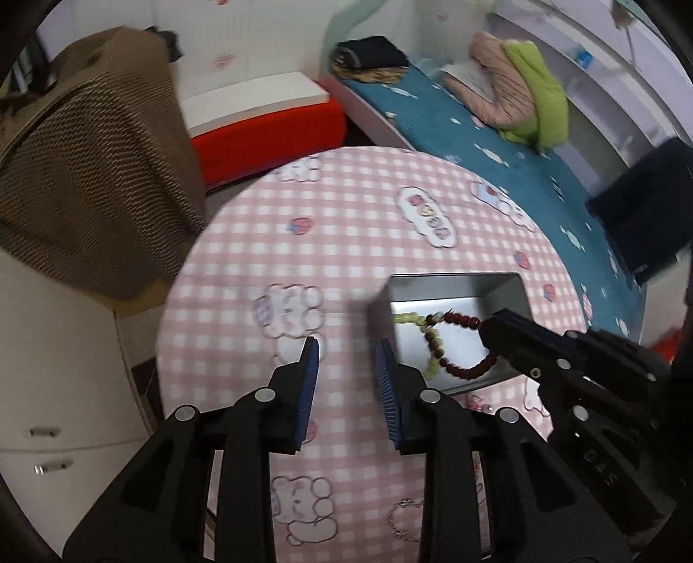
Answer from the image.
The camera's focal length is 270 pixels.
Subtracting the depth of the silver metal tin at (505, 295) from that of the pink checked cloth at (347, 208) gives 0.055 metres.
From the camera's viewpoint, the closer of the point at (375, 399) and the bed at (498, 165) is the point at (375, 399).
The extra depth of the point at (147, 255) over the point at (288, 320) is 0.305 metres.
Measured from the camera, the point at (355, 245) is 0.276 metres away.
Checking the point at (146, 294) against the point at (539, 231), the farther from the camera turns out to be the point at (146, 294).
Relative to the camera, the point at (351, 407) sits at a depth of 0.210 metres.
The distance separating the pink checked cloth at (347, 208) and the silver metal tin at (505, 295) is roughly 0.196 metres.
